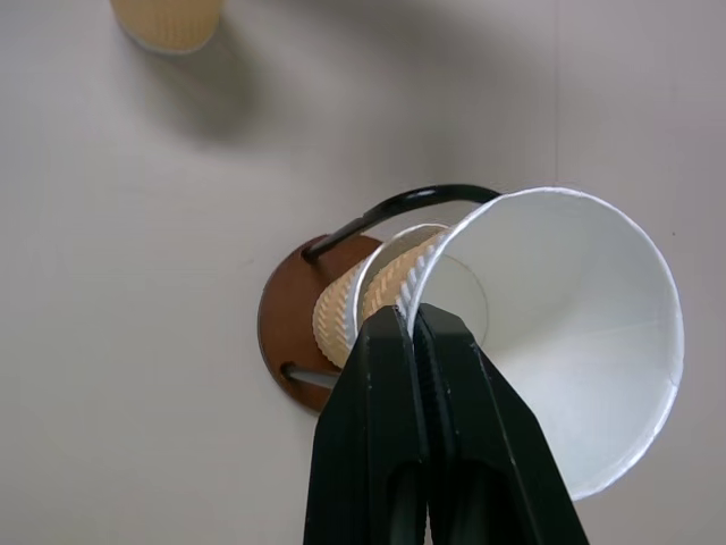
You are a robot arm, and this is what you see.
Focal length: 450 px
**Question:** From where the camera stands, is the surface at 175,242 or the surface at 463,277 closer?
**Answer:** The surface at 463,277

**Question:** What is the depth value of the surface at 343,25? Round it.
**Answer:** 0.29 m

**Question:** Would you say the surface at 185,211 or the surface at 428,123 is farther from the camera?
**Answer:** The surface at 428,123

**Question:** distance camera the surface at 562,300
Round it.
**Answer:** 0.13 m

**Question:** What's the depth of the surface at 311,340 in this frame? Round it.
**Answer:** 0.25 m

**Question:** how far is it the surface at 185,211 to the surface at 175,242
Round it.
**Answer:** 0.02 m

